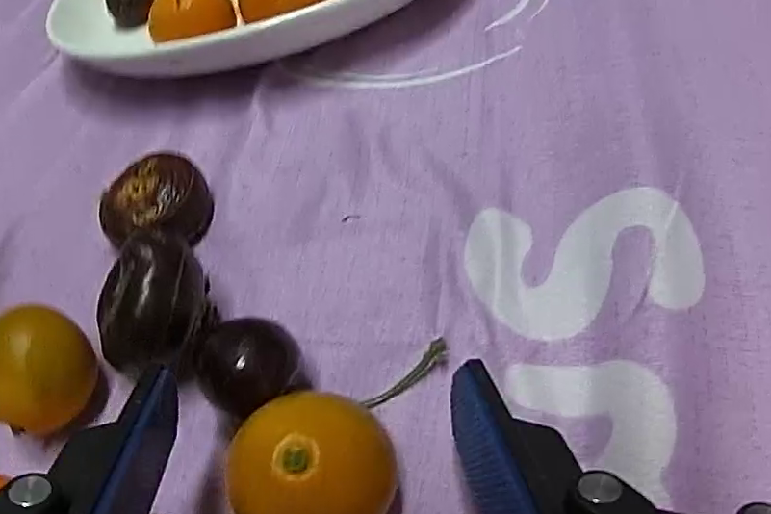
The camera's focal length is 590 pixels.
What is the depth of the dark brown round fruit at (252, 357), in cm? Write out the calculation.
Physical size ≈ 2.5 cm
Opposite edges: (202, 390), (288, 334)
Size in the image = √((288 − 202)² + (390 − 334)²) = 103 px
Depth = focal length × physical size ÷ size in the image = 590 × 2.5 ÷ 103 = 14.3 cm
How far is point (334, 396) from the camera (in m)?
0.116
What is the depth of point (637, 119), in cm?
18.0
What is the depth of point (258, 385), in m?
0.134
